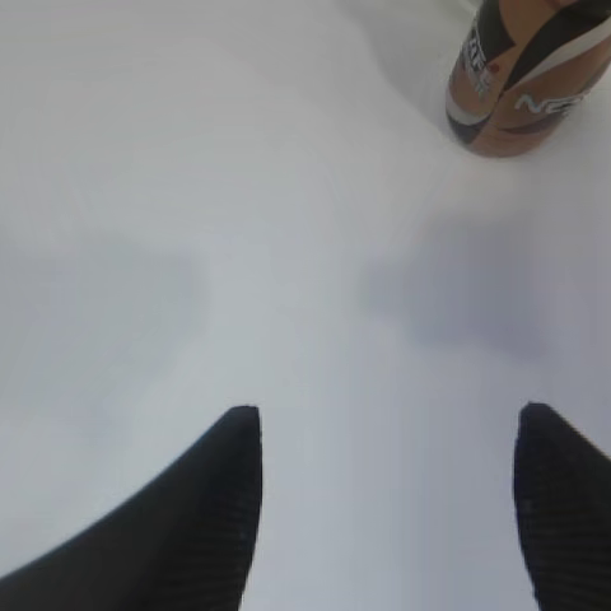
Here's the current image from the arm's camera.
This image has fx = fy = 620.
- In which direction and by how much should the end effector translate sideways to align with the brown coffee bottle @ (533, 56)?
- Right: 5.6 cm
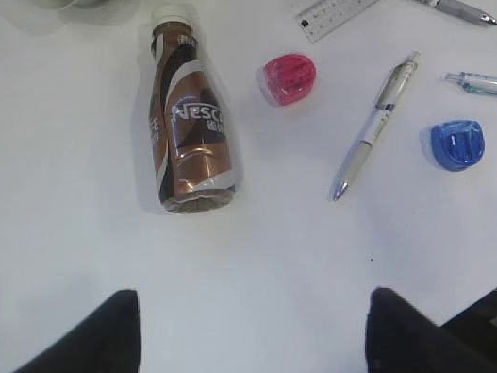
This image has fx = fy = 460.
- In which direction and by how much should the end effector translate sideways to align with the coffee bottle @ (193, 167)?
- Left: 4.1 cm
